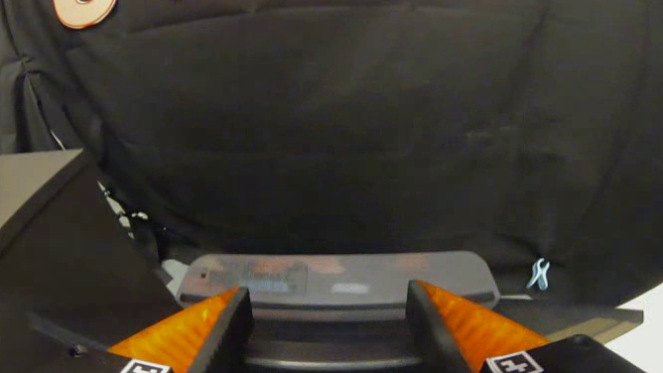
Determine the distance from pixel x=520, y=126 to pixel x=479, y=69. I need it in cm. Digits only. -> 21.8
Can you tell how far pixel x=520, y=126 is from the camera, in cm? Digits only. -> 72.2
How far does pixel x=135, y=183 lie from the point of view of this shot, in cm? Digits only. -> 112.6
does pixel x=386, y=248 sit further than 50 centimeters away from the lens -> yes
